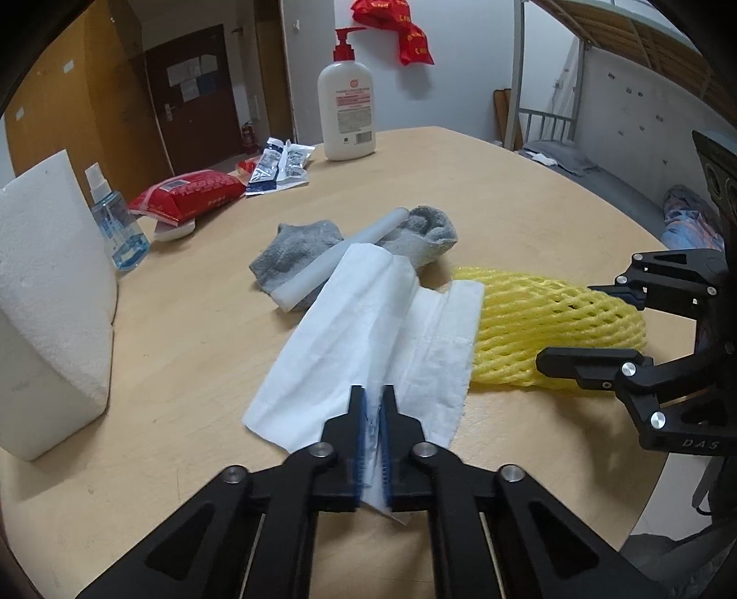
the round wooden table near (529, 193) depth from viewpoint - 281 millimeters.
the surface at (569, 171) camera distance - 1069 millimeters.
white paper tissue pixel - (368, 341)
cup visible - Nope.
lens-to-surface at (319, 136) distance - 1571 millimeters.
